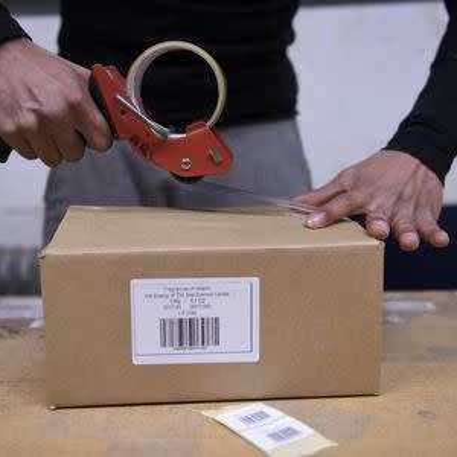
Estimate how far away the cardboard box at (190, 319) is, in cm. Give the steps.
Endpoints: (43, 306), (381, 306)
Physical size: about 26.3 cm
Size in pixels = 381 - 43 = 338 px
Focal length: about 680 px
Distance = focal length * physical size / size in pixels = 680 * 26.3 / 338 = 52.9 cm
